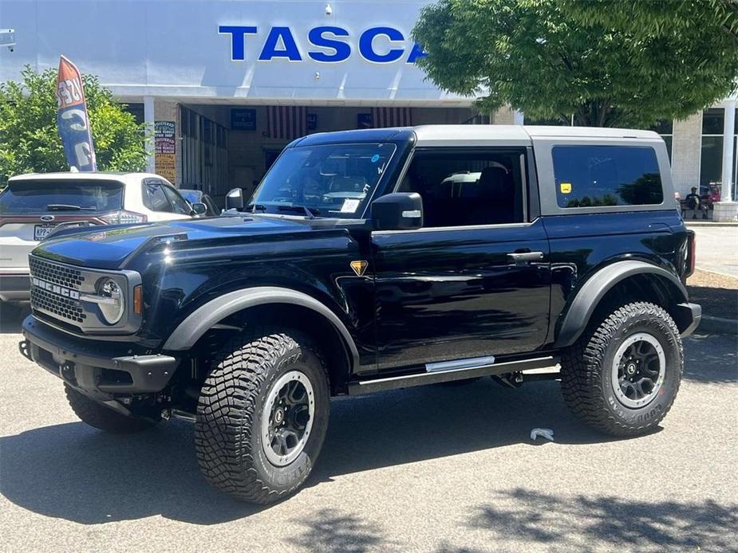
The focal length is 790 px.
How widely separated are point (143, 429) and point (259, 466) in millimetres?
1745

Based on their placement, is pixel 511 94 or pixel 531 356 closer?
pixel 531 356

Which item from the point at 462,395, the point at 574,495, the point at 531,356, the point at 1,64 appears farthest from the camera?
the point at 1,64

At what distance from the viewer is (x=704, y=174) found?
32.3 m

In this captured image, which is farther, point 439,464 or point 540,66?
point 540,66

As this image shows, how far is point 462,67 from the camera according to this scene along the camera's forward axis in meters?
15.1

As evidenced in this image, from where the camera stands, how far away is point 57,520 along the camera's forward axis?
412 cm

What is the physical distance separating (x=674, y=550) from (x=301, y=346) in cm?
218

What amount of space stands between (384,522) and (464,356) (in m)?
1.34

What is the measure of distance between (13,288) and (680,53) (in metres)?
8.03

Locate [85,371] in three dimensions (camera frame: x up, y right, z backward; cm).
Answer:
(-50, -150, -415)

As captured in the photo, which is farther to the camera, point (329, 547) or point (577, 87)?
point (577, 87)

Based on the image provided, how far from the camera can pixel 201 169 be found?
3131cm

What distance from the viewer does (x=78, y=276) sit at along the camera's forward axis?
4.27 meters

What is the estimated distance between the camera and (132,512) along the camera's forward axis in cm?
423

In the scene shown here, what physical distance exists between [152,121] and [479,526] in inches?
862

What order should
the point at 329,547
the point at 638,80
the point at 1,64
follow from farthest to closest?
the point at 1,64 → the point at 638,80 → the point at 329,547

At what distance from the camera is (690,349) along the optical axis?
28.4 feet

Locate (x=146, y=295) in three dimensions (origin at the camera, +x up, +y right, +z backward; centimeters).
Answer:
(-10, -113, -399)

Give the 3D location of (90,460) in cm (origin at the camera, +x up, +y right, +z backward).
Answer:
(-118, -178, -502)

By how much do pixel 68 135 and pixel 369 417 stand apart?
10.4 meters

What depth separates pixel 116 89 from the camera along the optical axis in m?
23.7

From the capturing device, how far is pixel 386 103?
26.0 meters
